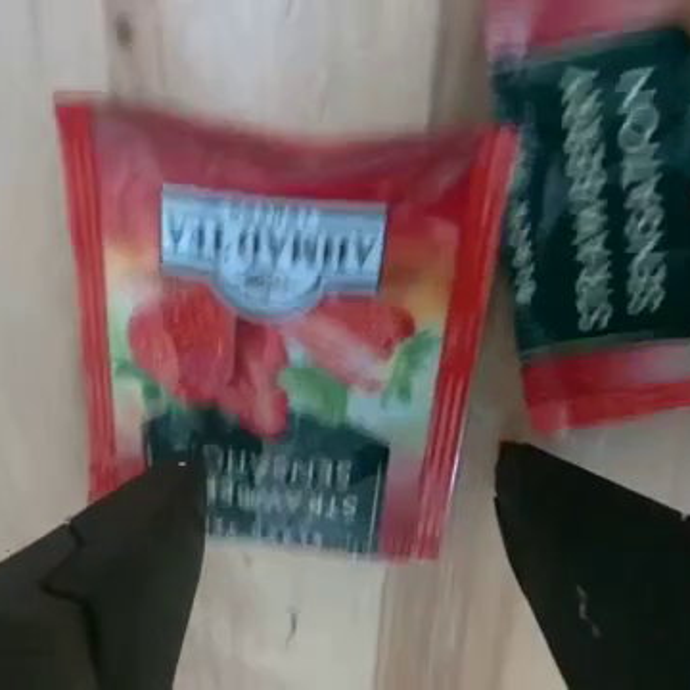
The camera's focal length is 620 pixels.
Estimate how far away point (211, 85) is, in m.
0.083
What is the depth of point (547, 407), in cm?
8.4
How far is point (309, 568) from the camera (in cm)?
11.0
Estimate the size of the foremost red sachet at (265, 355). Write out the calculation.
Actual span ≈ 6.1 cm
Edge pixels: (251, 538), (283, 138)
Apparent span = √((283 - 251)² + (538 - 138)²) = 401 px
